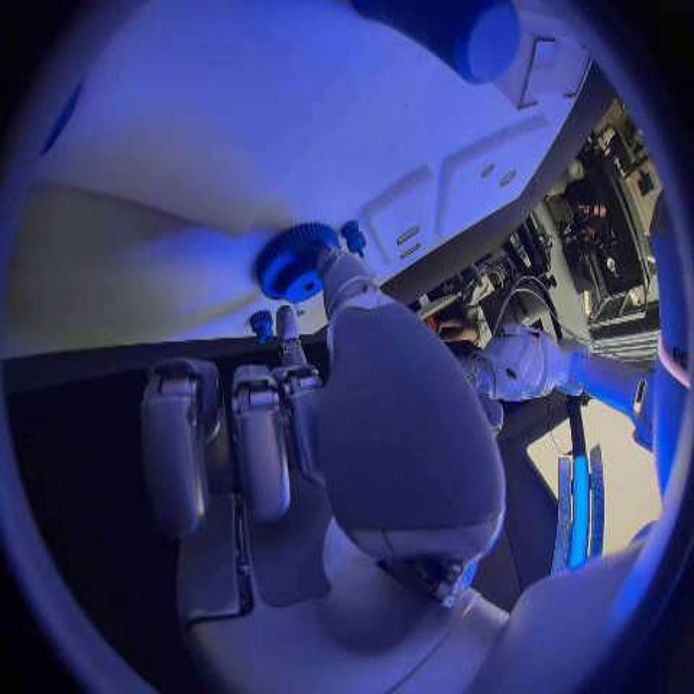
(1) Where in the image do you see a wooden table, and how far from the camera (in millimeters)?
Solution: I can't answer that: there isn't a wooden table in the photo.
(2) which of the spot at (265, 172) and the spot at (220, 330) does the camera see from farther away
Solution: the spot at (220, 330)
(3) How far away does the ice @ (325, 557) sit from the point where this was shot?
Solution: This photo doesn't show any ice.
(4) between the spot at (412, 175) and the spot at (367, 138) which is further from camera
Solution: the spot at (412, 175)
